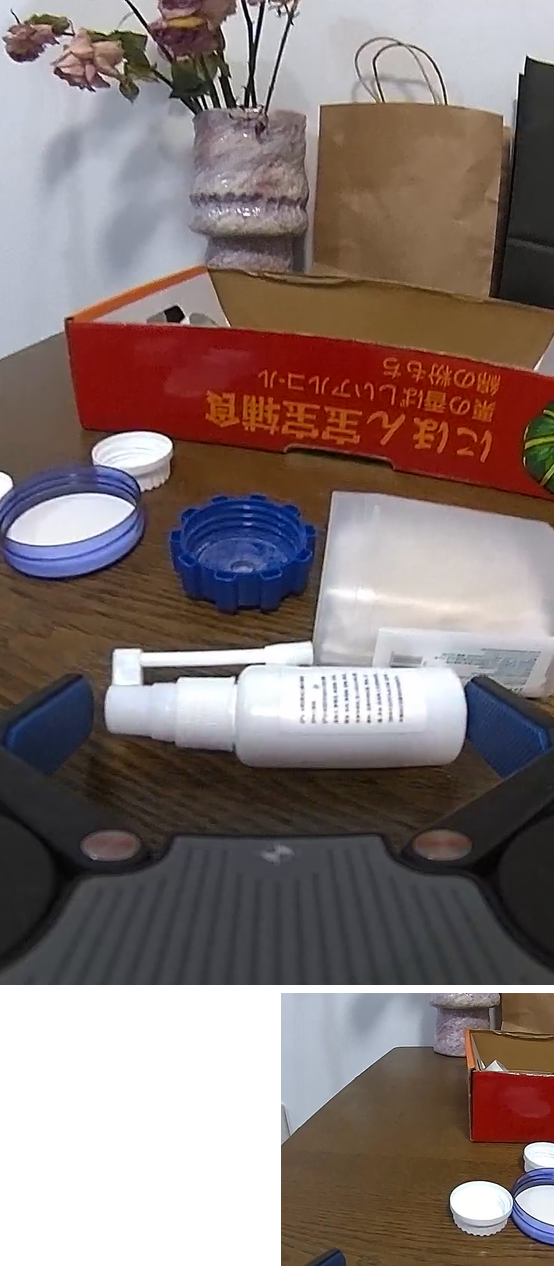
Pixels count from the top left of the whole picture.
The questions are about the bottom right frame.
**Question:** Range to the white cap @ (480, 1207)? No need to be exact. Use a full sentence.
**Answer:** The photo places the white cap @ (480, 1207) at a depth of 0.21 metres.

**Question:** Guess how far the wooden table @ (375, 1148) is from the lens. No need to be exact. Use a full sentence.
**Answer:** The distance between the lens and the wooden table @ (375, 1148) is 0.31 metres.

**Question:** need width of the white cap @ (480, 1207)
No need to be exact. Use a full sentence.
**Answer:** The white cap @ (480, 1207) is roughly 0.04 metres across.

